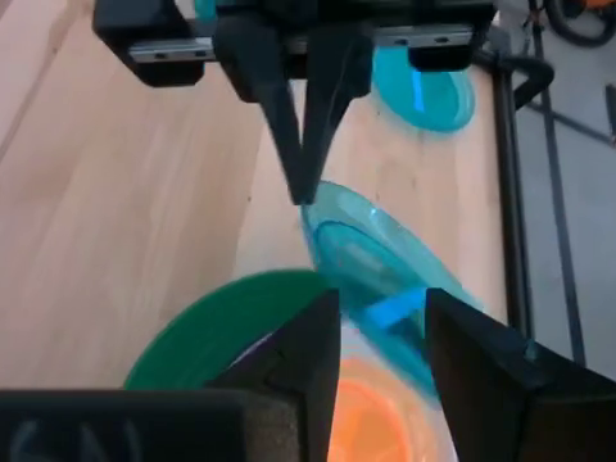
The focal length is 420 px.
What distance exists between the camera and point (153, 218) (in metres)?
0.355

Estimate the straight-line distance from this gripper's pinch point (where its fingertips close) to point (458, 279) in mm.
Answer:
360

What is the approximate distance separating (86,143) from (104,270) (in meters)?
0.111

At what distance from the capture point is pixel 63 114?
0.362 m

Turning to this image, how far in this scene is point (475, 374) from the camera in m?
0.072

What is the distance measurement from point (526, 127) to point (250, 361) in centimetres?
222.4

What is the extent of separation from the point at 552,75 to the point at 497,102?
103 mm

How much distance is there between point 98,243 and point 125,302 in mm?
52

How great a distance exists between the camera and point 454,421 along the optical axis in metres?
0.083

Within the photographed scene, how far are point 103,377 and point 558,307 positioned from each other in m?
1.772

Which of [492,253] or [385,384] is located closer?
[385,384]

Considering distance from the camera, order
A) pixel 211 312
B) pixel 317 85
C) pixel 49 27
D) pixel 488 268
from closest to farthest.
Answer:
pixel 317 85 < pixel 211 312 < pixel 49 27 < pixel 488 268

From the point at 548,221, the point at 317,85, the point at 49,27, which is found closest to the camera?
the point at 317,85

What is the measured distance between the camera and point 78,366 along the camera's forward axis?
303mm

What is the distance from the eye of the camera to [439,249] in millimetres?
442

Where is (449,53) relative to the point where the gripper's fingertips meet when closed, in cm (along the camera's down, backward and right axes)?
(-10.8, -9.5, 5.2)

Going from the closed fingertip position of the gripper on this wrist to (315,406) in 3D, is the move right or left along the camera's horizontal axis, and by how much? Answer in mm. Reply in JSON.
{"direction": "left", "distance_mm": 18}

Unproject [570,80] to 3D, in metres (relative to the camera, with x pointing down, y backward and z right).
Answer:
(-0.850, -2.226, 1.478)

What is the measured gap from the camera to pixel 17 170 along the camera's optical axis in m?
0.336

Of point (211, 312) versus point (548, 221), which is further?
point (548, 221)

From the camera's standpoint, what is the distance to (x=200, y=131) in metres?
0.398

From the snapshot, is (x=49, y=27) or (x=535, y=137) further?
(x=535, y=137)

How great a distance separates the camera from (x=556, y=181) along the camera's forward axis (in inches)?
74.09

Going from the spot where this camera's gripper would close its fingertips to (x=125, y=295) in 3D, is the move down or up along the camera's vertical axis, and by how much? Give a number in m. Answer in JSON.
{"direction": "down", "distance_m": 0.030}

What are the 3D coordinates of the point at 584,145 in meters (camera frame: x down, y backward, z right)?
(-0.445, -2.054, 1.442)

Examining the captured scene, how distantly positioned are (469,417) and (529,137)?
217.3 cm

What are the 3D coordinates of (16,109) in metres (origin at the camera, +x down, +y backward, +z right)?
(-0.097, -0.352, -0.234)
